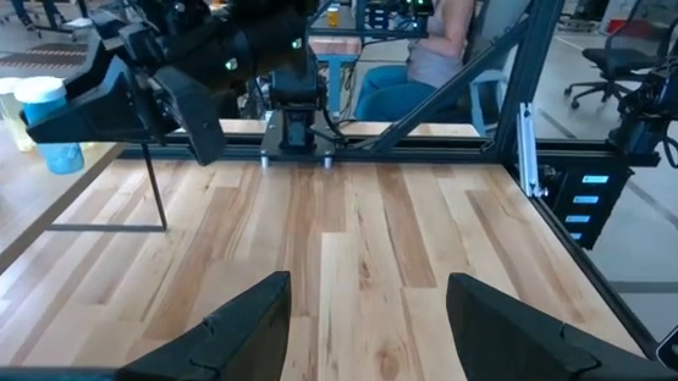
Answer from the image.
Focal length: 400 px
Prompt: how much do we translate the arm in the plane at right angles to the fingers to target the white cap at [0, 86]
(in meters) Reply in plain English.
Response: Jog 0.31 m left and 0.05 m up.

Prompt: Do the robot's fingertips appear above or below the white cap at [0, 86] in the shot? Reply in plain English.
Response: The robot's fingertips appear below the white cap at [0, 86] in the shot.

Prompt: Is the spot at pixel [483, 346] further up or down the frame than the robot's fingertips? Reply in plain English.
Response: The spot at pixel [483, 346] is further down in the frame.

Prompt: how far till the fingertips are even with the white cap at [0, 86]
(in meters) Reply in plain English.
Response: 0.26 m more.

